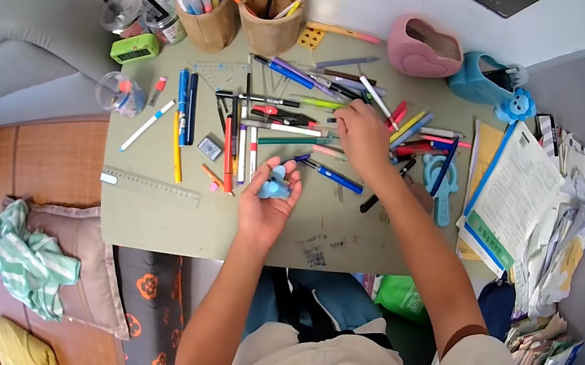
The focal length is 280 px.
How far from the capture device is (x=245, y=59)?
1.484 feet

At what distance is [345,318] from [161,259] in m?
0.625

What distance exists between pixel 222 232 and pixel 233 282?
0.121m

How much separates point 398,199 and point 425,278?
0.366ft

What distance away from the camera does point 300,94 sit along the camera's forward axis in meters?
0.458

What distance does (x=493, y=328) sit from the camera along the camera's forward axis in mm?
469

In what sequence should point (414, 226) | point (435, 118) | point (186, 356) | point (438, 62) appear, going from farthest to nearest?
point (435, 118), point (438, 62), point (414, 226), point (186, 356)

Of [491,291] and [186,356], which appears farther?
[491,291]

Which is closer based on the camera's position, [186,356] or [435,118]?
[186,356]

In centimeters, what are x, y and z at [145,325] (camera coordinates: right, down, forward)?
(-47.6, 43.3, 71.4)

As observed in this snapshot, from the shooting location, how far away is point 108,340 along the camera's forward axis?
69.8 centimetres

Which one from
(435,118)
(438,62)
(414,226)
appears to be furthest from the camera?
(435,118)

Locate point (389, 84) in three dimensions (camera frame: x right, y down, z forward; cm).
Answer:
(17.4, -18.6, 47.4)

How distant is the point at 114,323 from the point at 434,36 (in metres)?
1.095

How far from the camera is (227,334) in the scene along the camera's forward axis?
314 mm

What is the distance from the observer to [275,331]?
14.71 inches

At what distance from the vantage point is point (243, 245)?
1.222 ft

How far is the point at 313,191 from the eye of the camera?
1.531 feet

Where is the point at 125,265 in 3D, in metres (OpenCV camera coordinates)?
(-0.509, 0.231, 0.710)

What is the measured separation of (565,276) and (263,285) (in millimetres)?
845

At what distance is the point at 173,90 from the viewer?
1.446 feet

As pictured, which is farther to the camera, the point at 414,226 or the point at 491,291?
the point at 491,291

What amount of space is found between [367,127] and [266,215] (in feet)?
0.624
